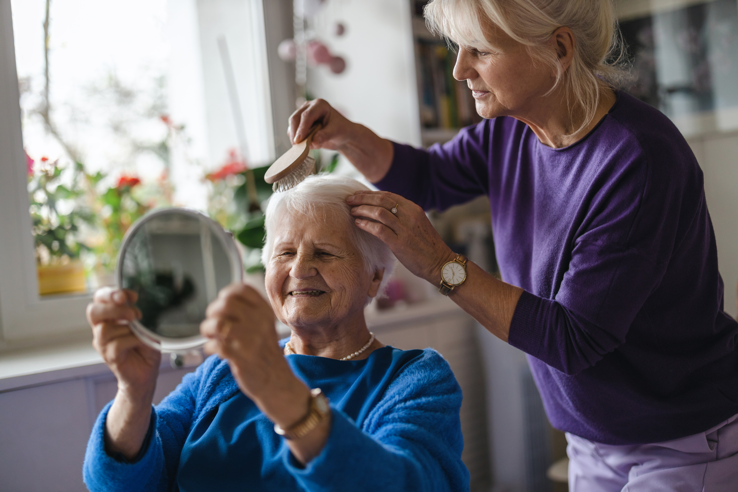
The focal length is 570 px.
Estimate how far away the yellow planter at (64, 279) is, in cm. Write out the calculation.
Opposite edges: (38, 280), (85, 274)
Real size ≈ 15.5 cm
Size in the image = sqrt((85 - 38)^2 + (280 - 274)^2) = 47 px
Depth = focal length * real size / size in the image = 570 * 15.5 / 47 = 188.0 cm
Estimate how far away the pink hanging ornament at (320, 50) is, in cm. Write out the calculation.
Opposite edges: (315, 39), (315, 64)
Real size ≈ 10.0 cm
Size in the image = 64 - 39 = 25 px
Depth = focal length * real size / size in the image = 570 * 10.0 / 25 = 228.0 cm
